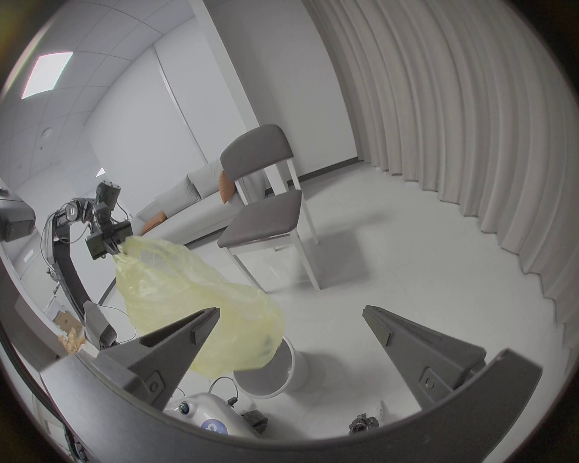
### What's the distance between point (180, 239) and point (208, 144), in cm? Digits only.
133.1

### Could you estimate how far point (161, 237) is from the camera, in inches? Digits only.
64.1

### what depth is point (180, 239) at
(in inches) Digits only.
65.4

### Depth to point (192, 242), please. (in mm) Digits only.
1997

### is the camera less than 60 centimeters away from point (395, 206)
no

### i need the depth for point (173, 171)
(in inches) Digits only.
78.4

